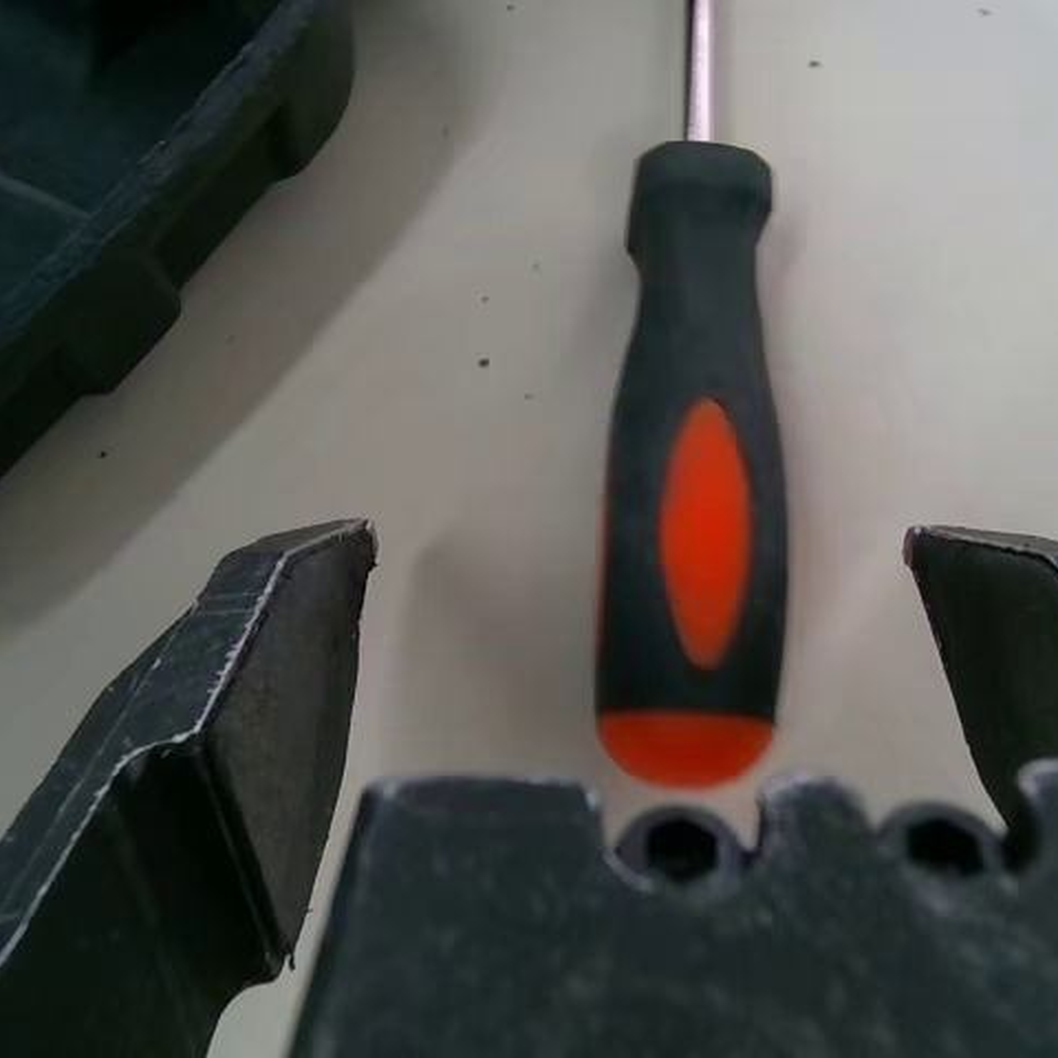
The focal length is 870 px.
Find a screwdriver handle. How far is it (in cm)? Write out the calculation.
Pixel: (693, 497)
Edges: (609, 460), (780, 468)
Size in the image = √((780 - 609)² + (468 - 460)²) = 171 px
Physical size ≈ 2.3 cm
Depth = focal length · physical size / size in the image = 870 · 2.3 / 171 = 11.7 cm
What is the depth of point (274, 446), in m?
0.123
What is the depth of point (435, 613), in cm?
11.7
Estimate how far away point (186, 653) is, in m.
0.064
